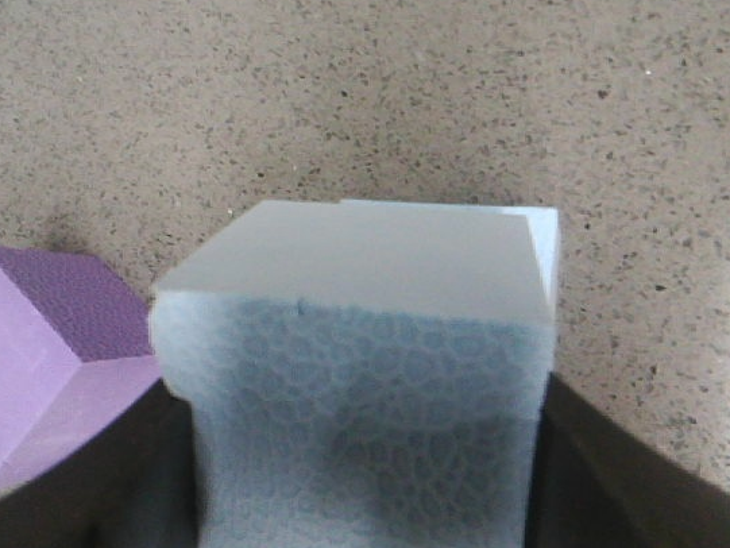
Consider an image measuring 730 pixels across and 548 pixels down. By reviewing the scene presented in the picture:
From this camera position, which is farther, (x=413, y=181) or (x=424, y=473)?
(x=413, y=181)

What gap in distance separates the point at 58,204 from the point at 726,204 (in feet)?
0.86

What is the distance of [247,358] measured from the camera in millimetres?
93

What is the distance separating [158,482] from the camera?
87 mm

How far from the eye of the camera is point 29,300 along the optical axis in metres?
0.22

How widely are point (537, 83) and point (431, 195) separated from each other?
0.05 metres

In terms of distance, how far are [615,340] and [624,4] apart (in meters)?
0.11

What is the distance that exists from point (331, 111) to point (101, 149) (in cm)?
10.7

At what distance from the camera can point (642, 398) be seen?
21.8cm

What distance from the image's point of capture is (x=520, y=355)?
0.09 meters

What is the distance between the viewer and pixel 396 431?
0.309ft

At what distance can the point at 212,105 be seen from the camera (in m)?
0.27

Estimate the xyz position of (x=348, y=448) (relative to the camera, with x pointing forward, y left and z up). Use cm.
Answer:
(9.6, 0.2, -2.5)

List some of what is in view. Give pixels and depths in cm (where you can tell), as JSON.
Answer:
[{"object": "held block", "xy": [360, 405], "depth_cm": 9.3}, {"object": "standing block", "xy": [541, 235]}]

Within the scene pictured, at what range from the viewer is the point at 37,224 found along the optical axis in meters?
0.29

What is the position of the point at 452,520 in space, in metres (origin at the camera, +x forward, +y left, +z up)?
(0.098, -0.013, -0.036)

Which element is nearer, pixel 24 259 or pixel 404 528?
pixel 404 528

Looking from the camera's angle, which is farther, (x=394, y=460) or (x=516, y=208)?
(x=516, y=208)
